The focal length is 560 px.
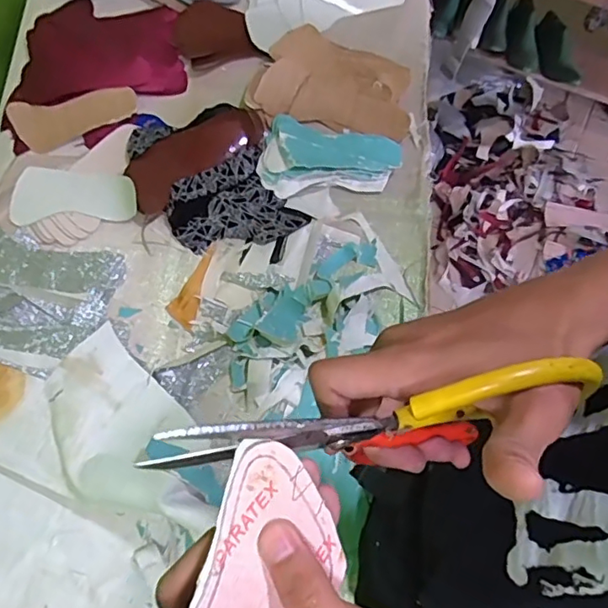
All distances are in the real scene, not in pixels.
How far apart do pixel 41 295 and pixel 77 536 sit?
11.29 inches

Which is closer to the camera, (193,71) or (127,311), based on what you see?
(127,311)

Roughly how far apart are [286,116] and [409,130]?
7.01 inches

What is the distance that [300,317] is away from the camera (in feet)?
2.30

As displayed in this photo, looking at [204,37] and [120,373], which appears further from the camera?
[204,37]

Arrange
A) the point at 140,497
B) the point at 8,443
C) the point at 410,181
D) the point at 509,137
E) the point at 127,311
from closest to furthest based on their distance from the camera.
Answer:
the point at 140,497 < the point at 8,443 < the point at 127,311 < the point at 410,181 < the point at 509,137

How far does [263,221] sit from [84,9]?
424mm

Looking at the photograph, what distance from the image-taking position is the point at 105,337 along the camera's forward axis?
0.66 m

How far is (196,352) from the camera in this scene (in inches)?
27.02

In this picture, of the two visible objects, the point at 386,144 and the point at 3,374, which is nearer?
the point at 3,374

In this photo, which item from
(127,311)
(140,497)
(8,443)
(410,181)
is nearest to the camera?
(140,497)

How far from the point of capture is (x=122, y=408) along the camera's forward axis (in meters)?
0.62

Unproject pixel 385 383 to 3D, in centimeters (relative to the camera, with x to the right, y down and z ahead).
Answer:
(3.8, 3.7, 25.8)

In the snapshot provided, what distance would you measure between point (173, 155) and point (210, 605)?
61.5 centimetres

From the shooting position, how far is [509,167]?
1661 millimetres

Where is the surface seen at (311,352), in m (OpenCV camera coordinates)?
(0.009, 0.059, 0.683)

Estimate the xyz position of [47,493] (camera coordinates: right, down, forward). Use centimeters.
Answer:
(-28.7, 21.2, 62.3)

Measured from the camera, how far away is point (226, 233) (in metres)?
0.74

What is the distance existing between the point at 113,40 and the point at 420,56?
1.472 ft

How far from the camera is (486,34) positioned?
57.44 inches

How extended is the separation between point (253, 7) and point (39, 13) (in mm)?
314

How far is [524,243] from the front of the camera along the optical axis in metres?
1.61

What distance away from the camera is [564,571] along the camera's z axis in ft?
0.85
